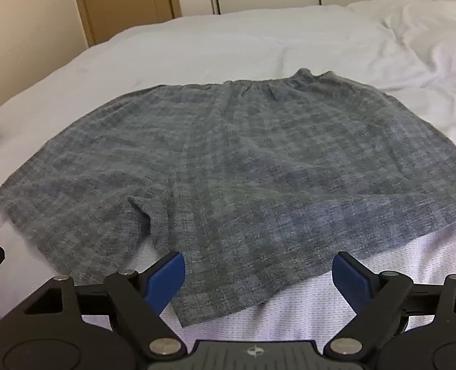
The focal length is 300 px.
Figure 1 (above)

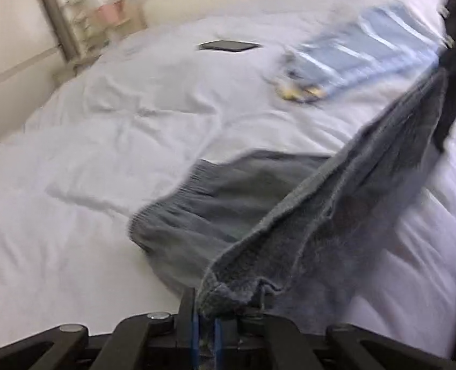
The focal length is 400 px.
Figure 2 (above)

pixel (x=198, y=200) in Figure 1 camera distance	24.7 centimeters.
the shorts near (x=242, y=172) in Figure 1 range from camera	26.6 centimeters.
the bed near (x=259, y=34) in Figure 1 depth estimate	78.6 centimeters.
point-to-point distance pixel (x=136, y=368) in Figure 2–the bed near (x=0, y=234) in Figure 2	75.4 centimeters.
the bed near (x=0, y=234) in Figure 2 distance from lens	69.6 centimeters.
